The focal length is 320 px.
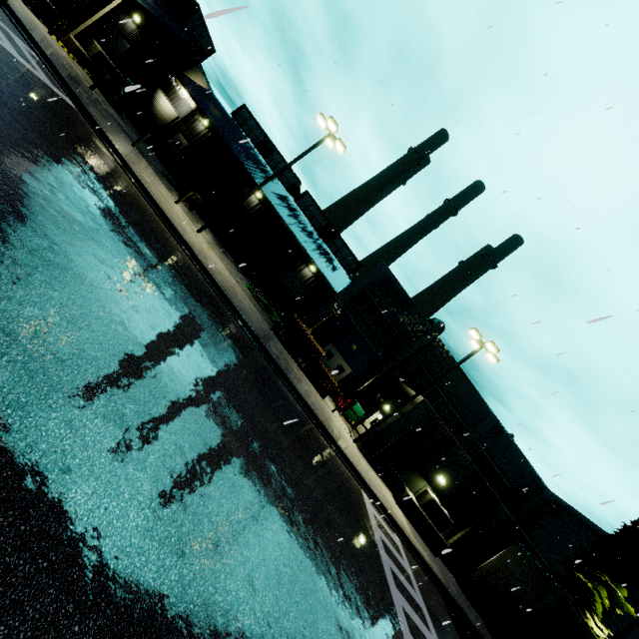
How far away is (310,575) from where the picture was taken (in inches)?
227

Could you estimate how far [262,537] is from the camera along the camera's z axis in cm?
523

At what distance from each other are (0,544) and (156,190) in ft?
55.1

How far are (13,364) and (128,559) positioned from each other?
2.30 m

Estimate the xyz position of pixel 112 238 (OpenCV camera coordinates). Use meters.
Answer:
(-5.08, -2.00, 7.84)

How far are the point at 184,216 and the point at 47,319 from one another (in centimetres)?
1596

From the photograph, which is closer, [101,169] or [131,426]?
[131,426]

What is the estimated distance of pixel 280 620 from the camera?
4355mm

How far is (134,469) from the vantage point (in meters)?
3.84

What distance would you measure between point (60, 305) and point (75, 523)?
308cm

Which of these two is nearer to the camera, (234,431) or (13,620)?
(13,620)

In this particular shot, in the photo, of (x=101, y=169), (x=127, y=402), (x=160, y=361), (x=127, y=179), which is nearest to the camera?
(x=127, y=402)

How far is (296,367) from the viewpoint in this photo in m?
18.3

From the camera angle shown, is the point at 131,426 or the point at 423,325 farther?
the point at 423,325

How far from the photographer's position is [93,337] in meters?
4.76

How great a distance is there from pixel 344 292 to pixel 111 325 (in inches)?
872

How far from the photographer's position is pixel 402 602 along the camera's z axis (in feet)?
30.2

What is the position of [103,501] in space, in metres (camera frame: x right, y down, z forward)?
(-2.19, 1.85, 3.24)

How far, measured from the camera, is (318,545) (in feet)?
22.4

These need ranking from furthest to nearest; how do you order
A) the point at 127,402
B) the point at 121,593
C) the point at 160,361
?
1. the point at 160,361
2. the point at 127,402
3. the point at 121,593

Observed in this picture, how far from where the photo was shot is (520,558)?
13.6 m

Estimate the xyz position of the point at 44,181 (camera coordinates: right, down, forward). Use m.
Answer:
(-5.72, -2.87, 6.64)

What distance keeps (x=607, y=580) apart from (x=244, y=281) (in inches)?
1312
